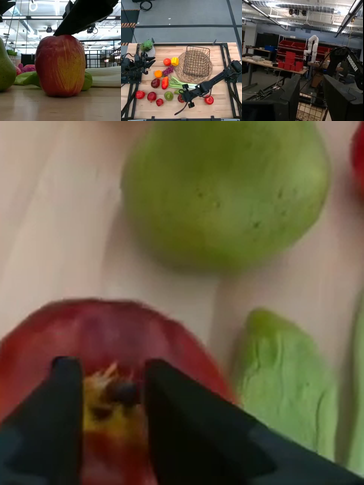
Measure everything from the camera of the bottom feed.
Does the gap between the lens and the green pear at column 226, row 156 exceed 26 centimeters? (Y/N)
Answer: N
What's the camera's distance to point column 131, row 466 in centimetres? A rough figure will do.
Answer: 10
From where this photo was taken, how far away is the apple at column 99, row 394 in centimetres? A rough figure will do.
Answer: 10
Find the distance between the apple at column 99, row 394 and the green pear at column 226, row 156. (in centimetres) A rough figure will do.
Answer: 9
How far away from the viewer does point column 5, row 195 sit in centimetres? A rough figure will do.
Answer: 21
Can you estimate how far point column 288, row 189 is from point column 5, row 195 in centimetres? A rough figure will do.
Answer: 12
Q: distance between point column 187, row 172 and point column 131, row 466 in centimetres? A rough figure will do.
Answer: 10
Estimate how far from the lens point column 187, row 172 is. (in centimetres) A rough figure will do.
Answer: 17
